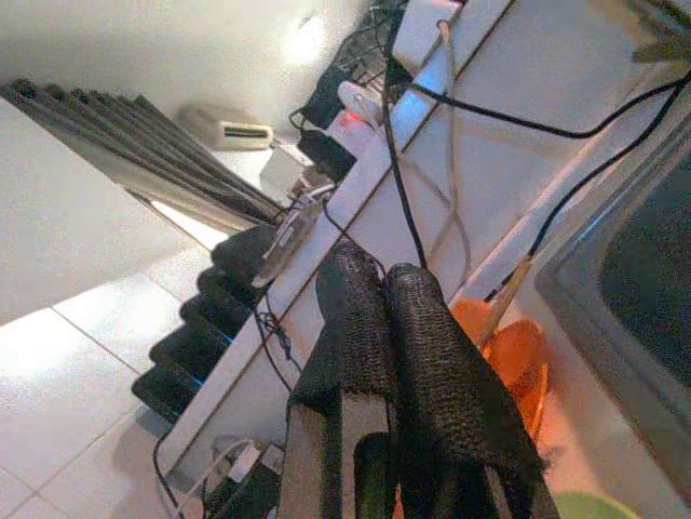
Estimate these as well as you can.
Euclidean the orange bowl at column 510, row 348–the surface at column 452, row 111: 26 centimeters
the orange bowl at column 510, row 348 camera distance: 37 centimeters
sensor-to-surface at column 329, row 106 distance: 56 centimeters
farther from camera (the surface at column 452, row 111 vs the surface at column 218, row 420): the surface at column 218, row 420
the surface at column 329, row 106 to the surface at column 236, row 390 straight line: 43 centimeters
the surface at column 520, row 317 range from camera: 44 centimeters
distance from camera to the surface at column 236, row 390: 66 centimeters
